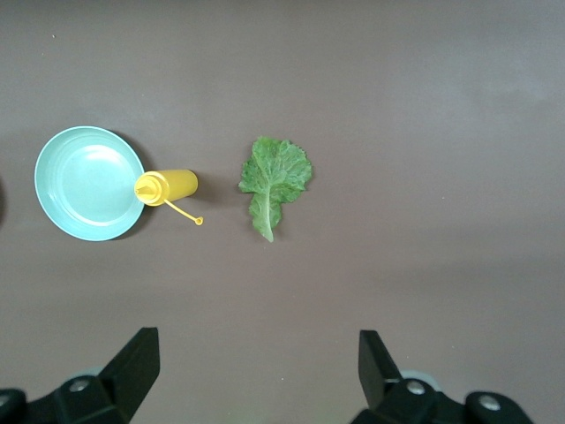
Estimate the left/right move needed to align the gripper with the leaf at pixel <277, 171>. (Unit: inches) right by 0.1
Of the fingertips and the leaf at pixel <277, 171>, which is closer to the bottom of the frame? The fingertips.
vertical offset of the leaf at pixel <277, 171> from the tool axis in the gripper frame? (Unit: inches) up by 3.2
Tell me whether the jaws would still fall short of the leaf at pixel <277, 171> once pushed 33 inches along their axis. No.
